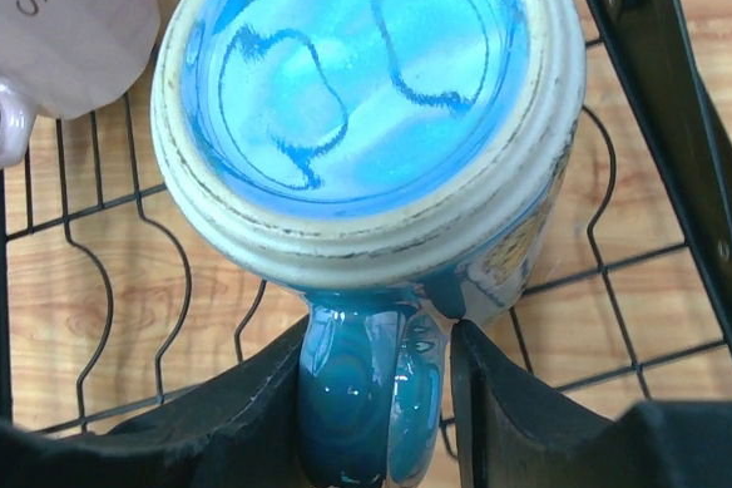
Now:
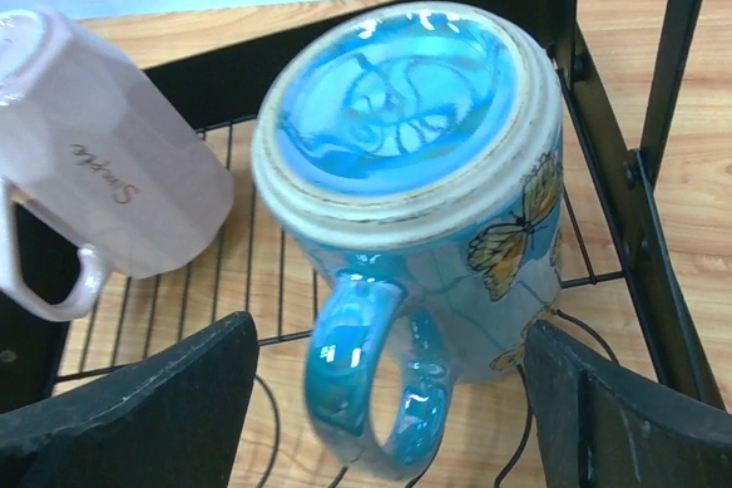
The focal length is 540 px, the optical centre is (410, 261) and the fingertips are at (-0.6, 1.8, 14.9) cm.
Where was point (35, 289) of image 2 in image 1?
out of view
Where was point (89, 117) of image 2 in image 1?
out of view
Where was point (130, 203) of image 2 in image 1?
[40, 15]
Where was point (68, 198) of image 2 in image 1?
out of view
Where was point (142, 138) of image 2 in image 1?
out of view
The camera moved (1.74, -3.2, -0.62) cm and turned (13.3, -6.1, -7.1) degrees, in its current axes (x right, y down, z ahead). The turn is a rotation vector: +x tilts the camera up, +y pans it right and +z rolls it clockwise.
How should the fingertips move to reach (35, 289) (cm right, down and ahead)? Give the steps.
Same point in image 1: out of view, so can't triangulate
Depth ~ 25.4 cm
Right of the camera ~ -17.9 cm
Down from the camera ~ 1.3 cm
Offset = (right, down, depth) - fingertips = (-17.9, 1.3, 25.4) - (-0.6, 1.8, 14.9) = (-17.3, -0.5, 10.5) cm
Between the fingers? no
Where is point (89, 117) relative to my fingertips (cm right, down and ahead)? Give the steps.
Same point in image 1: out of view, so can't triangulate
Depth ~ 21.2 cm
Right of the camera ~ -12.8 cm
Down from the camera ~ -5.7 cm
Offset = (right, down, depth) - fingertips = (-12.8, -5.7, 21.2) - (-0.6, 1.8, 14.9) = (-12.2, -7.5, 6.3) cm
Between the fingers? no
